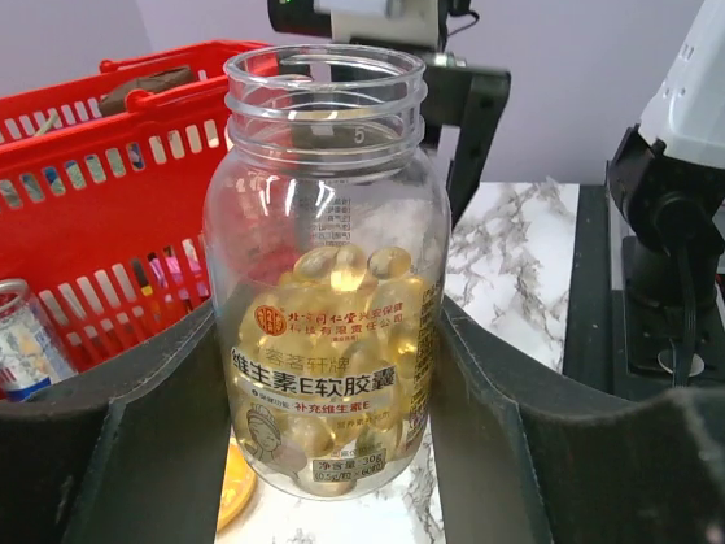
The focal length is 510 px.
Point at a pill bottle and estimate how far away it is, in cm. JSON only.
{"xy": [327, 207], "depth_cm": 8.7}
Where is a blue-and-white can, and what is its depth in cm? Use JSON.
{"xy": [1, 317], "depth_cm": 36.4}
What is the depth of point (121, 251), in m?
0.440
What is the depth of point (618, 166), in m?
0.420
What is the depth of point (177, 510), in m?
0.092
